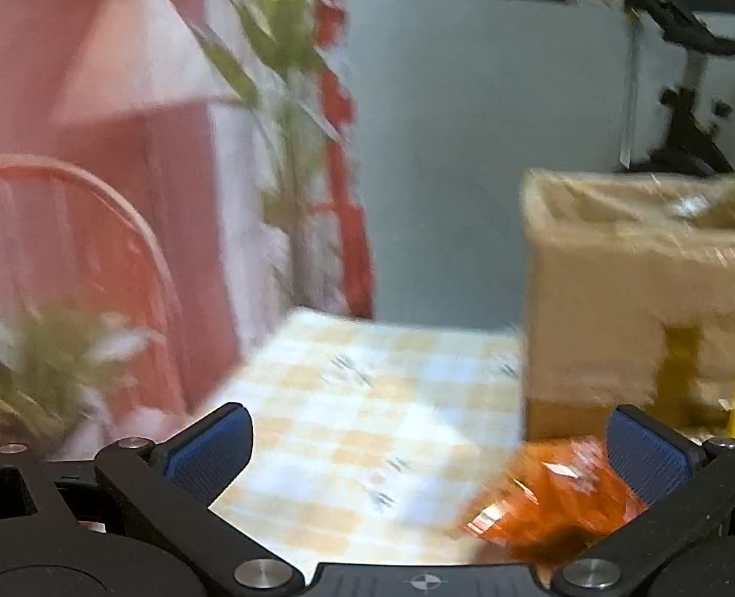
[request] Locate an orange packet with one point.
[reply] (x=552, y=500)
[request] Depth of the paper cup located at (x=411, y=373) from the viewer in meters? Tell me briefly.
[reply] I don't see a paper cup.
